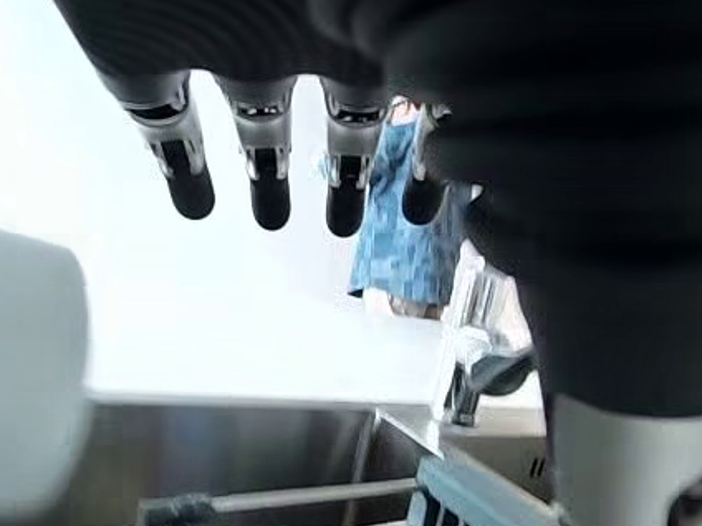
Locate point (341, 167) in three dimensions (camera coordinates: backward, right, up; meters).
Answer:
(-0.180, -0.003, 0.031)

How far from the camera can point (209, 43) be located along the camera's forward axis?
0.285 feet

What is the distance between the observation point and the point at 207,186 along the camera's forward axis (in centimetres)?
18.3

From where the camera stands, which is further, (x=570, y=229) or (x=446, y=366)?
(x=446, y=366)

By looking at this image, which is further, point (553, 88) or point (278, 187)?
point (278, 187)

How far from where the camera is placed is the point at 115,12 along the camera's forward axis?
0.266ft

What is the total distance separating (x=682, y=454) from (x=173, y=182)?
0.515 ft

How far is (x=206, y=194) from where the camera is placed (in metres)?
0.18

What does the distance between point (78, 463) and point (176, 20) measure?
0.29 m

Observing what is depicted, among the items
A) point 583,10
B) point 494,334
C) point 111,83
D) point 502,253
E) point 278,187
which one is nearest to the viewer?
point 583,10

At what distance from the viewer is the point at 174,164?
0.17 metres

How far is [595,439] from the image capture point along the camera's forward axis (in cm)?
7.3

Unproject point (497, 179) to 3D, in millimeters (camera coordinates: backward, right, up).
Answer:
(-63, 17, 10)

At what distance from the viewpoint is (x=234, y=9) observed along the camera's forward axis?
0.08 meters

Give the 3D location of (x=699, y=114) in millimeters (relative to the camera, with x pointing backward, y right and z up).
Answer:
(-48, 31, 13)

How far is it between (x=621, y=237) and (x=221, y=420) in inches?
12.87

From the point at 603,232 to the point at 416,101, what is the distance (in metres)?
0.03

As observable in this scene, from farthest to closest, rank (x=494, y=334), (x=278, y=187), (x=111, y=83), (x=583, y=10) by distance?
(x=494, y=334)
(x=278, y=187)
(x=111, y=83)
(x=583, y=10)

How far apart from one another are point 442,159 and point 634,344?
3.3 cm

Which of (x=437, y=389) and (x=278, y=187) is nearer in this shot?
(x=278, y=187)

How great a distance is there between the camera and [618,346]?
0.210 ft

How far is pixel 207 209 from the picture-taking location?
0.624 feet

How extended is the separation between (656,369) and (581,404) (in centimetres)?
1.2
